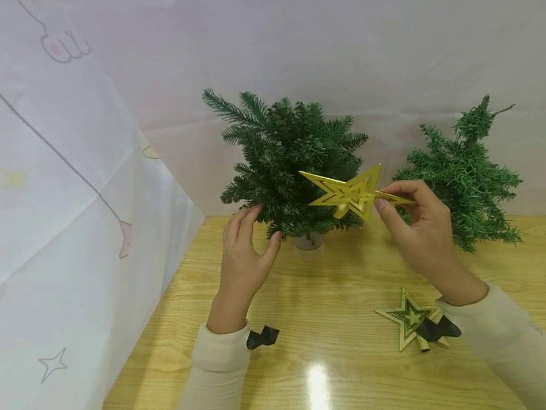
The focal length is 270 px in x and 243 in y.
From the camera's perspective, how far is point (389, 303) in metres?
0.530

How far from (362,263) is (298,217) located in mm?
282

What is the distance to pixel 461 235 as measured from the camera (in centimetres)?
44.2

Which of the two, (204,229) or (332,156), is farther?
(204,229)

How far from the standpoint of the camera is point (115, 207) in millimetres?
483

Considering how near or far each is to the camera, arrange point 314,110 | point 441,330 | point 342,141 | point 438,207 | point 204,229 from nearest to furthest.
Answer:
point 438,207
point 441,330
point 314,110
point 342,141
point 204,229

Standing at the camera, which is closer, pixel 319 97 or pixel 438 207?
pixel 438 207

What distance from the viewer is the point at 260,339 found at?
41.3 centimetres

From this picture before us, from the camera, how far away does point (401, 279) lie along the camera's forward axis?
0.567 metres

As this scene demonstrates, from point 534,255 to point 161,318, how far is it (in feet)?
2.755

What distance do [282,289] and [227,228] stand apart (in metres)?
0.253

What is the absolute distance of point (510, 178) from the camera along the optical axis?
400 mm

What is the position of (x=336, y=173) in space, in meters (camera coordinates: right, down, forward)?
(0.105, -0.057, 0.441)

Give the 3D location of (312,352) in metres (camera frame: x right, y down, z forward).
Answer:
(0.072, 0.297, 0.493)

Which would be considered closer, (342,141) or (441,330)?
(441,330)

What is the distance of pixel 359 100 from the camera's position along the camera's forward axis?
0.470 meters

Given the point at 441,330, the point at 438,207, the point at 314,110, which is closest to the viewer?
the point at 438,207

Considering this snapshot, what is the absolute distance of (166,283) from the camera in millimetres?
670

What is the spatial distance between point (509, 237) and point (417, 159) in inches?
9.05

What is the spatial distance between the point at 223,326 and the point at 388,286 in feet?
1.164

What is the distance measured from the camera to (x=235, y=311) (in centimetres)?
39.5

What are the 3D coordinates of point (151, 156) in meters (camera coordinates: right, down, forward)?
(-0.248, -0.111, 0.615)

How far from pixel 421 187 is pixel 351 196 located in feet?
0.262
